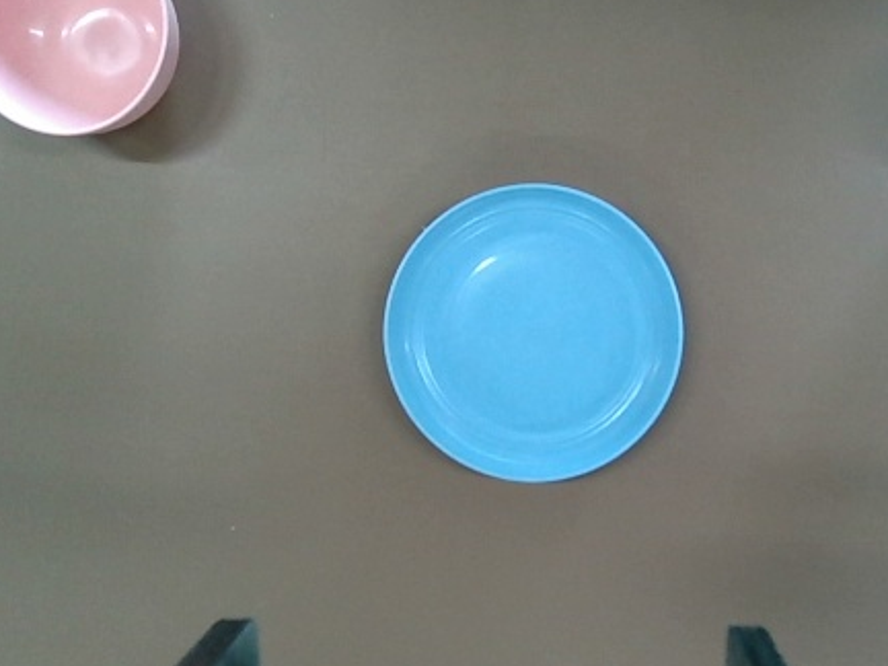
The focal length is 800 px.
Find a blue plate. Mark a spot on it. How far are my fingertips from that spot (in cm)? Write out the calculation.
Where the fingertips would meet: at (499, 644), depth ≈ 16.4 cm
Blue plate: at (535, 321), depth ≈ 55.1 cm
Ahead = object depth - fingertip depth = 55.1 - 16.4 = 38.7 cm
Right of the fingertips ≈ -0.1 cm
Down from the fingertips ≈ -8.3 cm
Distance = sqrt(ahead^2 + right^2 + down^2) = sqrt(38.7^2 + (-0.1)^2 + (-8.3)^2) = 39.6 cm
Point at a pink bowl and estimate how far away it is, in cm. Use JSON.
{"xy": [64, 17], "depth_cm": 53.1}
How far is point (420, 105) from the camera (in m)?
0.543
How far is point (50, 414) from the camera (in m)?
0.569
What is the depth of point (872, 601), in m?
0.568
